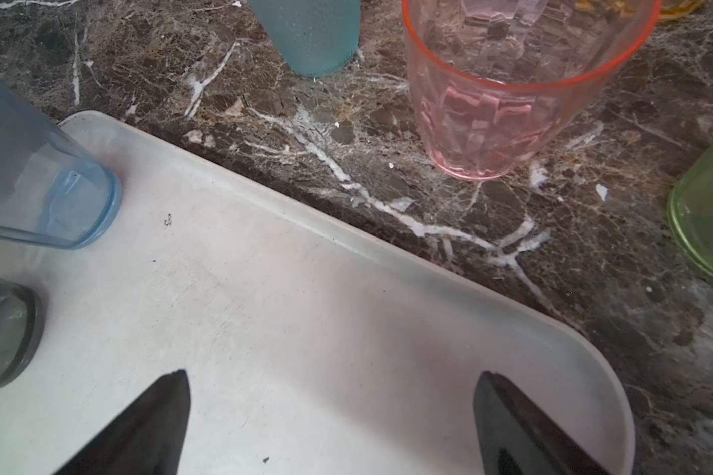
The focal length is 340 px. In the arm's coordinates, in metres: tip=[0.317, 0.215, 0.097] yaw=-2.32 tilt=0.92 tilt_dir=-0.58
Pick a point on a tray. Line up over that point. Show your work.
Tray: at (334, 344)
Where the gripper would land: (360, 381)
Offset right in the picture ≈ -0.014 m
Offset up in the picture ≈ 0.016 m
Picture right, in the arm's axes = (cos(yaw), sin(yaw)) = (cos(-2.32), sin(-2.32)) = (-0.681, -0.732)
Picture up, in the arm's axes = (-sin(yaw), cos(yaw)) = (0.732, -0.681)
Move = offset right × picture right + offset up × picture up = -0.014 × (-0.681, -0.732) + 0.016 × (0.732, -0.681) = (0.021, -0.001) m
Target = tip + move = (0.317, 0.215) + (0.021, -0.001) = (0.338, 0.214) m
Length of the move = √(0.021² + (-0.001)²) = 0.021 m
Lined up to begin with (within 0.02 m)? 0.021 ≥ 0.02, so no
